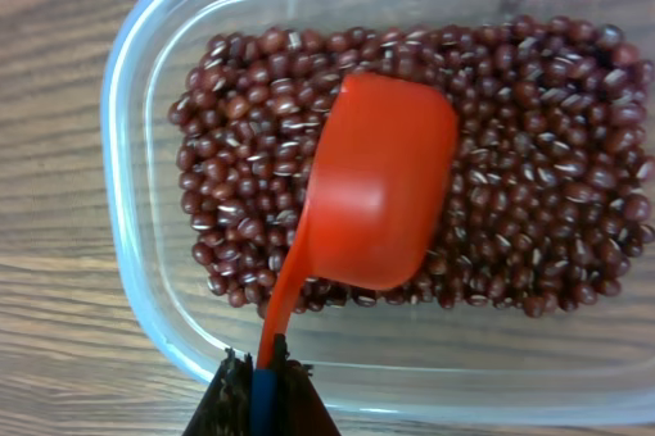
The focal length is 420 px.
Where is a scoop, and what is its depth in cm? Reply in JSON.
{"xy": [378, 178], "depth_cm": 11.2}
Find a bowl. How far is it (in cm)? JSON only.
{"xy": [470, 364], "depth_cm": 17.4}
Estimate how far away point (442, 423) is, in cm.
18.1
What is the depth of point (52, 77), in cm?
18.5
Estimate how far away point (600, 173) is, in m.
0.121
